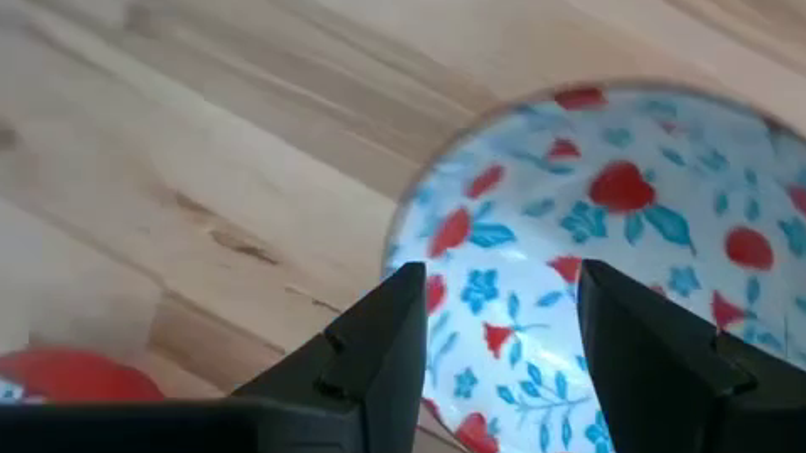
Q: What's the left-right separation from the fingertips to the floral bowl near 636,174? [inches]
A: Maybe 2 inches to the right.
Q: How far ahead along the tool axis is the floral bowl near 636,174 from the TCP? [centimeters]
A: 7 centimeters or so.
